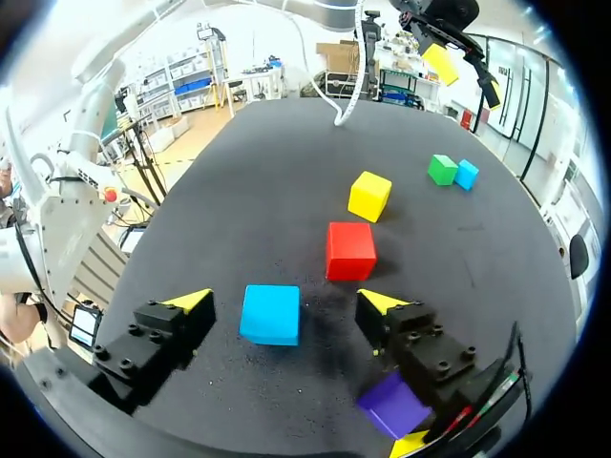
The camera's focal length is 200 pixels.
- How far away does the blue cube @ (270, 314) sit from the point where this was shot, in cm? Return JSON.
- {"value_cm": 9.5}
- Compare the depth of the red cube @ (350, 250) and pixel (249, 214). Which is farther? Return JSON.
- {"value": "pixel (249, 214)"}
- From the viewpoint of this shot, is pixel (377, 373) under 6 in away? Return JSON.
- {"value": true}
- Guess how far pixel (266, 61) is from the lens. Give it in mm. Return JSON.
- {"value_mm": 2749}
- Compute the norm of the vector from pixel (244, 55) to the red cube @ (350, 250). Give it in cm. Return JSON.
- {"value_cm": 439.2}
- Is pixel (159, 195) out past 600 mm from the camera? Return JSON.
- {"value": true}
